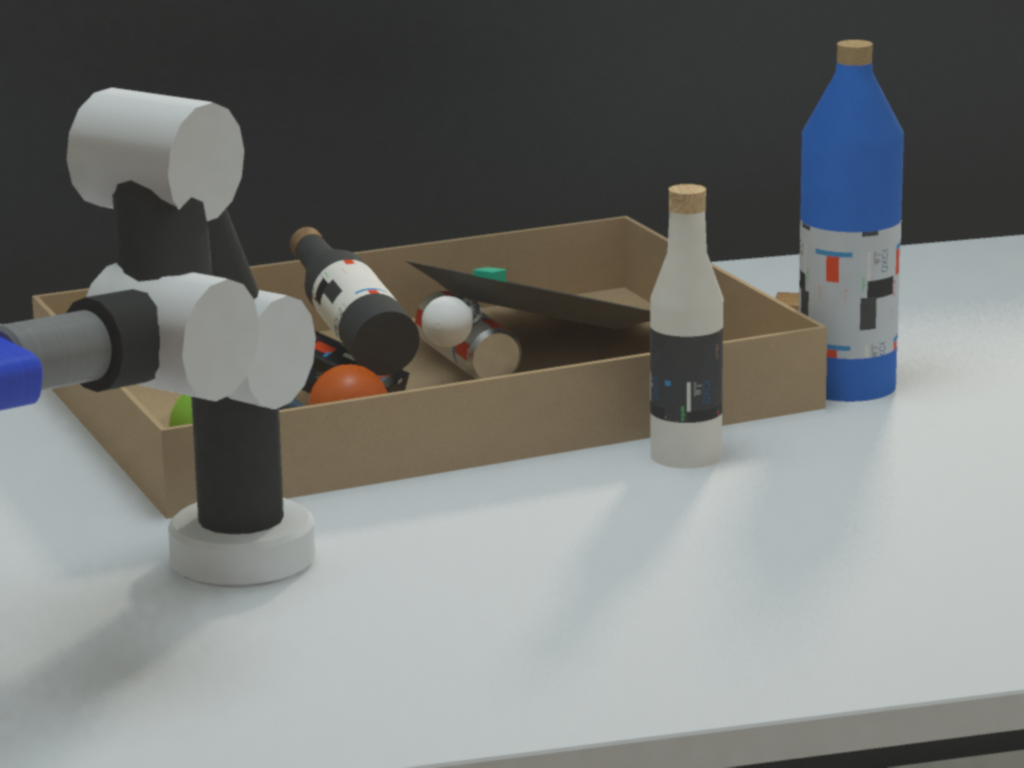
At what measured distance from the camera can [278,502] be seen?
216.2 centimetres

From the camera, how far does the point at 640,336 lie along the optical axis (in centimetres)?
269.1

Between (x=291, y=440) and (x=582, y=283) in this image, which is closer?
(x=291, y=440)

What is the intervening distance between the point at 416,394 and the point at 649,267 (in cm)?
51.0

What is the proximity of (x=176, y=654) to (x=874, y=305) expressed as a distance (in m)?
0.768

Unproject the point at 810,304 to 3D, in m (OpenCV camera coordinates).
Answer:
(0.262, -0.070, 2.507)

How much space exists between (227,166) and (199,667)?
0.354 metres

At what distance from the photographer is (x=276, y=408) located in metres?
2.116

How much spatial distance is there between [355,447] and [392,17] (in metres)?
0.772

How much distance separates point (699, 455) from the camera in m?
2.363

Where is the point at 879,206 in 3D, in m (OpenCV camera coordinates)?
(0.317, -0.153, 2.463)

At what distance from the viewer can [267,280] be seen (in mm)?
2683

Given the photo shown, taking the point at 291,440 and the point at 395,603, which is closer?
the point at 395,603

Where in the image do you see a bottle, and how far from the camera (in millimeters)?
[853,228], 2464 millimeters

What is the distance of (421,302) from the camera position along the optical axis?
8.706 ft

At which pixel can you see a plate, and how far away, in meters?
[536, 299], 2.526 meters

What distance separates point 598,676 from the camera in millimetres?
1982

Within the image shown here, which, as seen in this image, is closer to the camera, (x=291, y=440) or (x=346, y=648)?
(x=346, y=648)

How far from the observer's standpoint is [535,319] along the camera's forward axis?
2.746 metres
